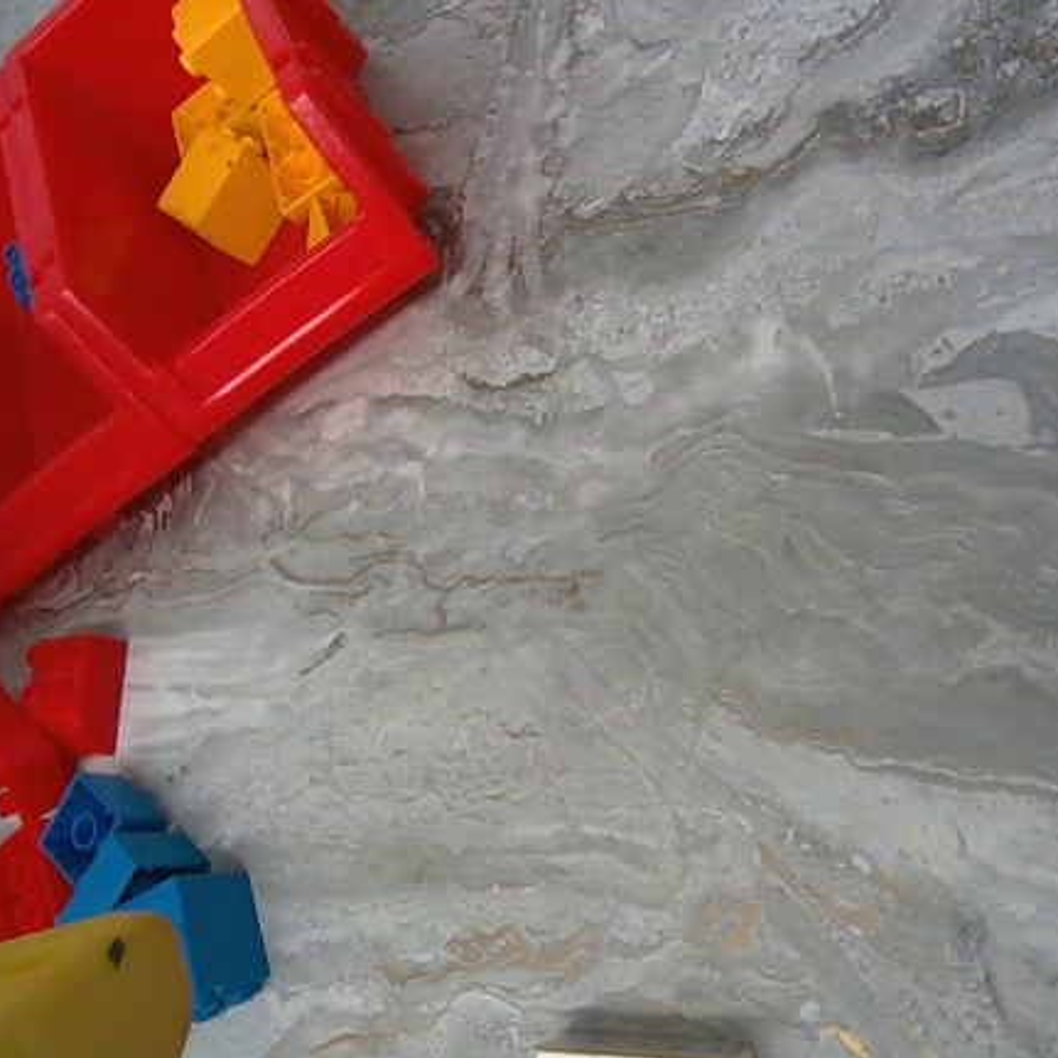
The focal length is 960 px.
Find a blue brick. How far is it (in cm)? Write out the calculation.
Location: (214, 919)
Edge pixels: (175, 877), (247, 1000)
Apparent size = √((247 − 175)² + (1000 − 877)²) = 143 px
Physical size ≈ 4.8 cm
Depth = focal length × physical size ÷ apparent size = 960 × 4.8 ÷ 143 = 32.2 cm
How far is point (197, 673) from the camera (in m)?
0.375
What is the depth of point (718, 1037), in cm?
26.2
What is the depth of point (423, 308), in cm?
36.7
